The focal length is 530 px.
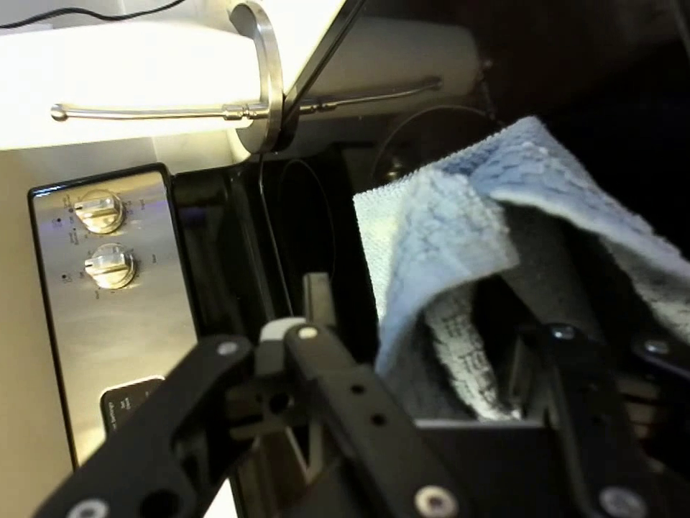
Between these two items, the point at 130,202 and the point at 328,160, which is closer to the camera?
the point at 328,160

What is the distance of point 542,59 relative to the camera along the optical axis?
26.6 centimetres

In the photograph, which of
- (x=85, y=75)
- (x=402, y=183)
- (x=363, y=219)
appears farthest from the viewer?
(x=85, y=75)

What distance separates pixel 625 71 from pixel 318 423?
0.209m

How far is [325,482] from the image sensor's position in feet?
0.283

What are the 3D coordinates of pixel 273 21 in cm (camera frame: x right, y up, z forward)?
(-7.5, 24.7, 54.4)

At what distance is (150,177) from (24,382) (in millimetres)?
290

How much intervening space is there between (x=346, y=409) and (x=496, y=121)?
0.247m

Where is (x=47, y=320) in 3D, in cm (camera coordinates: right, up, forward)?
(-33.6, -7.0, 57.5)

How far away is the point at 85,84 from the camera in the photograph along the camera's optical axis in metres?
0.495

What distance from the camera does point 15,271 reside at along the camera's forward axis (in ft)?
2.075

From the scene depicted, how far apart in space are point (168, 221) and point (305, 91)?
234 mm

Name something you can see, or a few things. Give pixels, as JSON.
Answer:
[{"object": "folded blue cloth towel", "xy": [450, 233]}]

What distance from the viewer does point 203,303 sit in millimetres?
621

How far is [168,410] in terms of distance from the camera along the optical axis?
96 millimetres

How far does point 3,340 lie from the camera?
2.007ft

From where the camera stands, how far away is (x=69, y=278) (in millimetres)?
583

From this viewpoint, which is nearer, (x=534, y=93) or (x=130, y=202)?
(x=534, y=93)
